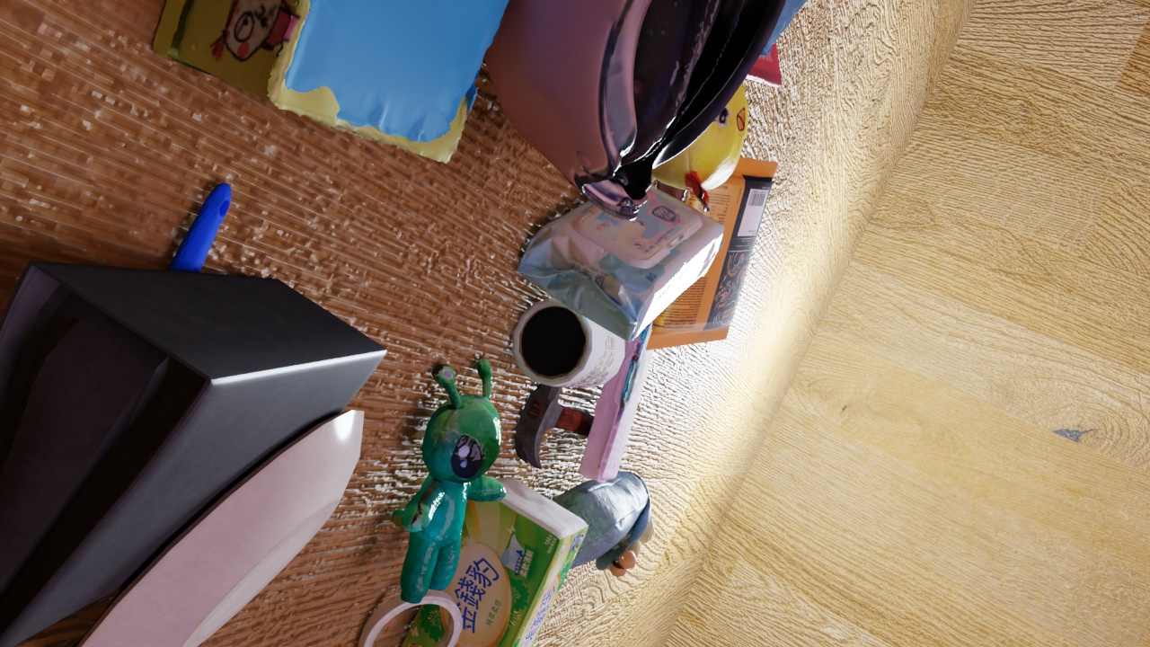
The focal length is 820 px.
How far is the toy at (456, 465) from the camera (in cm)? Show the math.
Edge pixels: (484, 358), (415, 603)
Physical size ≈ 20.1 cm
Apparent size = √((484 - 415)² + (603 - 358)²) = 255 px
Depth = focal length · physical size / apparent size = 820 · 20.1 / 255 = 64.6 cm
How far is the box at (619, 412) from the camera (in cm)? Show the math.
Edge pixels: (649, 324), (605, 481)
Physical size ≈ 19.1 cm
Apparent size = √((649 - 605)² + (481 - 324)²) = 163 px
Depth = focal length · physical size / apparent size = 820 · 19.1 / 163 = 96.1 cm
